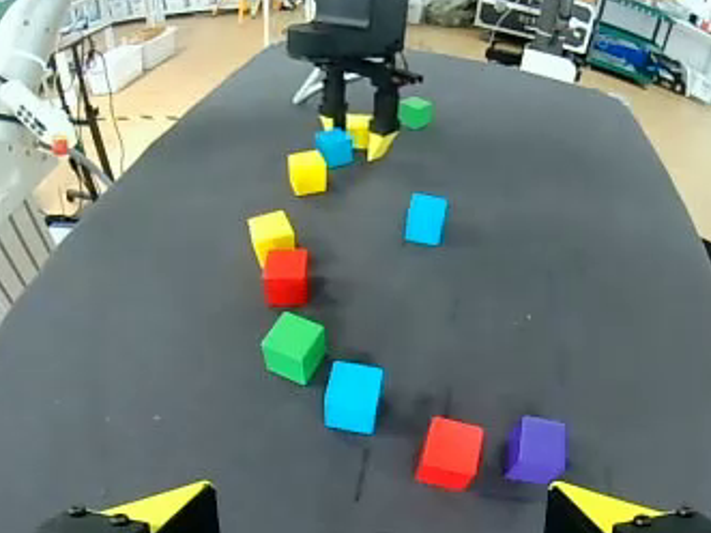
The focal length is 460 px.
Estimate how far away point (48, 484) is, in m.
0.221
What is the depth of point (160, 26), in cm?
245.1
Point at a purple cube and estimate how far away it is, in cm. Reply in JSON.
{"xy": [535, 445], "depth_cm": 24.4}
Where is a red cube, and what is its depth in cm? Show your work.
Location: (450, 450)
Edge pixels: (422, 448), (479, 461)
Span in the image = sqrt((479 - 422)**2 + (461 - 448)**2) = 58 px
Actual span ~ 3.1 cm
Depth = focal length * actual span / span in the image = 460 * 3.1 / 58 = 24.6 cm
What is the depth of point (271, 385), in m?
0.287
